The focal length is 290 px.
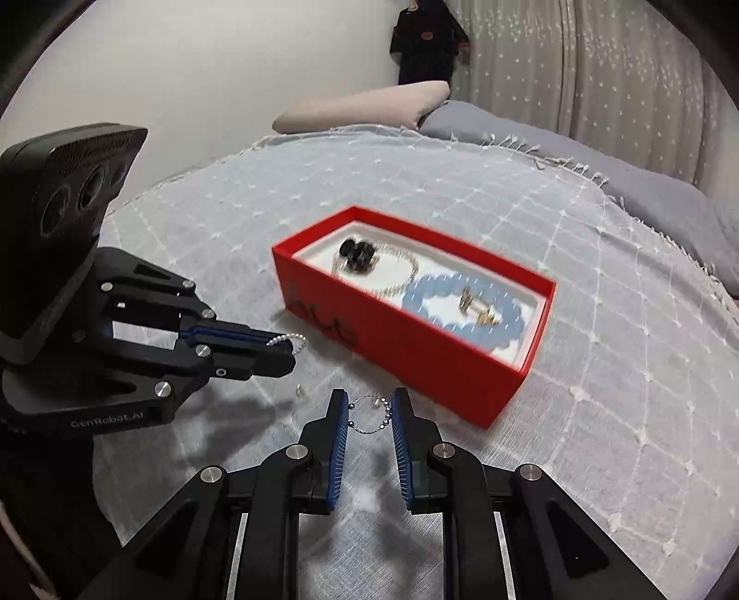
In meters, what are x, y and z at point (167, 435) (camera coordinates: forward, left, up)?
(0.146, 0.137, -0.074)

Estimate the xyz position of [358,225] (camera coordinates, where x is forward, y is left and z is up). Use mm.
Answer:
(236, 10, 87)

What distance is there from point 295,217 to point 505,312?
0.288m

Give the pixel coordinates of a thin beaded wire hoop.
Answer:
[370,414]

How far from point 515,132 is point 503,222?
0.559m

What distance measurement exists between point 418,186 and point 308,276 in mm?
328

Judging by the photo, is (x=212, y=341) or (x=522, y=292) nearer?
(x=212, y=341)

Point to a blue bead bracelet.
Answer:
(462,305)

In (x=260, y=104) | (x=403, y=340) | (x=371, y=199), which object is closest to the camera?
(x=403, y=340)

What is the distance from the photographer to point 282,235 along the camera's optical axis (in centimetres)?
31.0

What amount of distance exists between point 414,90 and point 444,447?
1.144m

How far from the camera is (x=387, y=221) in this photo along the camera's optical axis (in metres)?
0.224

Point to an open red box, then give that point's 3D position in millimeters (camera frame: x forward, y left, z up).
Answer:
(415, 355), at (153, -24, -16)

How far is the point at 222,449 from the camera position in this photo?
0.473 feet

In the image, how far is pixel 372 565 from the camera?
0.331 ft

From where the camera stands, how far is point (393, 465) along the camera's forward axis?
14.1cm

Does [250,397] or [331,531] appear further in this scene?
[250,397]

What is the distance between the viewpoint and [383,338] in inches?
6.43

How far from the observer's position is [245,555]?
0.040 meters

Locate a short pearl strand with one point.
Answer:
[288, 342]

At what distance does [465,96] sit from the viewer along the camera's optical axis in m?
1.662
